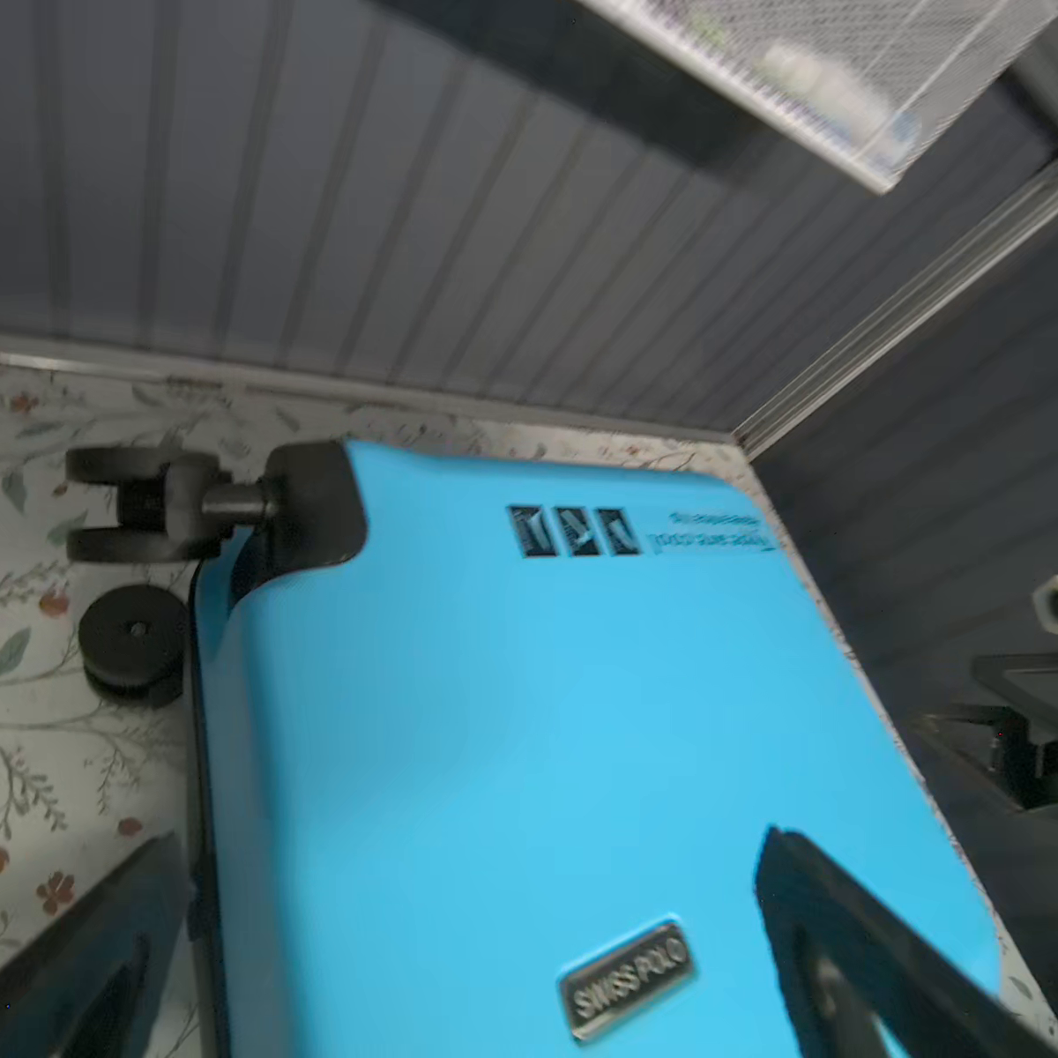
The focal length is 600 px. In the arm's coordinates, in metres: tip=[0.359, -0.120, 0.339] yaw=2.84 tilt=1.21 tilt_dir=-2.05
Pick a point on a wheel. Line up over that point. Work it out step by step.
Wheel: at (131, 633)
Going straight down, the gripper lands at: (312, 957)
Offset right in the picture ~ -0.091 m
Offset up in the picture ~ 0.158 m
Picture right, in the arm's axes = (cos(yaw), sin(yaw)) = (cos(2.84), sin(2.84)) = (-0.955, 0.297)
Picture up, in the arm's axes = (-sin(yaw), cos(yaw)) = (-0.297, -0.955)
Move = offset right * picture right + offset up * picture up = -0.091 * (-0.955, 0.297) + 0.158 * (-0.297, -0.955) = (0.040, -0.178) m
Goal = tip + move = (0.359, -0.120) + (0.040, -0.178) = (0.399, -0.298) m
Length of the move = sqrt(0.040**2 + (-0.178)**2) = 0.182 m
Lined up before moving (within 0.02 m)? 0.182 >= 0.02, so no
